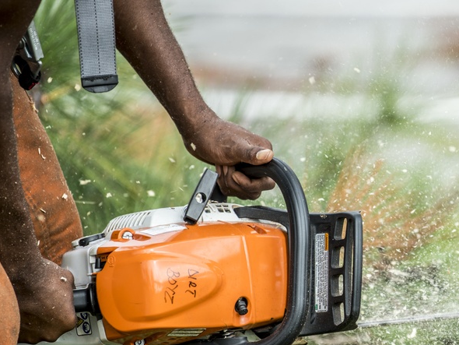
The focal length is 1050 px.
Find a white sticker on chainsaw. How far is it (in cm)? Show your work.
Position in the image: (322, 272)
Edge pixels: (321, 311), (322, 233)
Size in the image = sqrt((322 - 321)**2 + (311 - 233)**2) = 78 px
Real size ~ 8.6 cm
Depth = focal length * real size / size in the image = 1050 * 8.6 / 78 = 115.8 cm
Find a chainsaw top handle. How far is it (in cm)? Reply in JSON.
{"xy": [292, 283], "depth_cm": 108.0}
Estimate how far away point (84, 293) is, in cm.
107.4
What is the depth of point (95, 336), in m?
1.114
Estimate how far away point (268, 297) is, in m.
1.098
